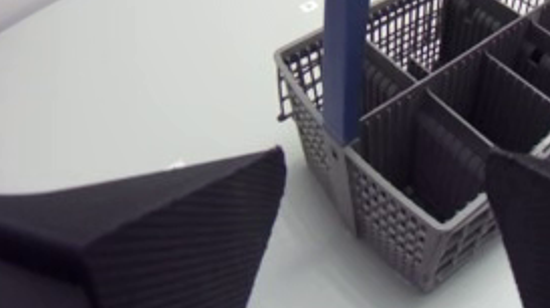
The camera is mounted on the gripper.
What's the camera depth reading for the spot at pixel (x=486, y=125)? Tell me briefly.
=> Somewhere near 283 millimeters.
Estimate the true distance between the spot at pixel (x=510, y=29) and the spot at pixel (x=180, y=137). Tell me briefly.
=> Around 284 millimeters.
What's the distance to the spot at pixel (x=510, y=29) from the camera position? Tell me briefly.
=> About 251 millimeters from the camera.
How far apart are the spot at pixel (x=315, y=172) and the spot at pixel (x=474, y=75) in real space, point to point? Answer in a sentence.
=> They're about 135 millimeters apart.
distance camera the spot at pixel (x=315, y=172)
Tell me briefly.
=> About 337 millimeters from the camera.
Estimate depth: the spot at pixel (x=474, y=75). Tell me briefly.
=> About 261 millimeters from the camera.
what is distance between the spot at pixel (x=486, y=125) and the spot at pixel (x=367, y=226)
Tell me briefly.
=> Best guess: 105 millimeters.
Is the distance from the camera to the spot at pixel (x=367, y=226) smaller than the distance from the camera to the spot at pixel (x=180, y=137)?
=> Yes.
